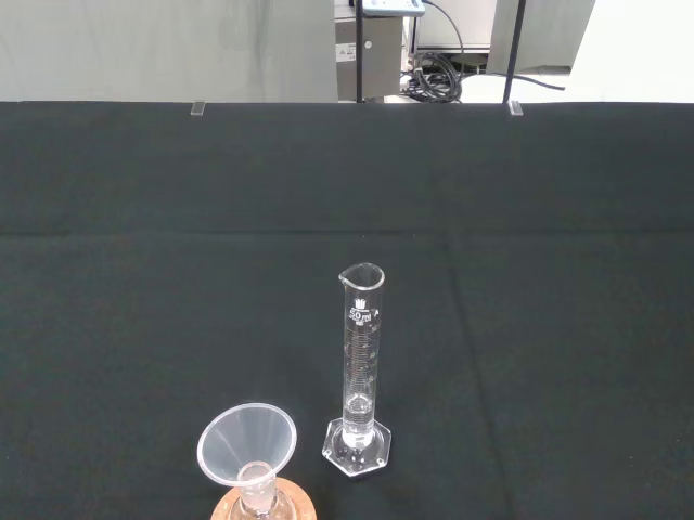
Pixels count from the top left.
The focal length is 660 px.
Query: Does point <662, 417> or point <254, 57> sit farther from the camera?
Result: point <254, 57>
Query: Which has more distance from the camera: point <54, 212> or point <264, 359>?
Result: point <54, 212>
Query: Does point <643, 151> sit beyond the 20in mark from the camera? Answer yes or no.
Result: yes
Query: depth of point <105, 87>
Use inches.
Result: 58.2in
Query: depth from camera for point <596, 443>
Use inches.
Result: 23.0in
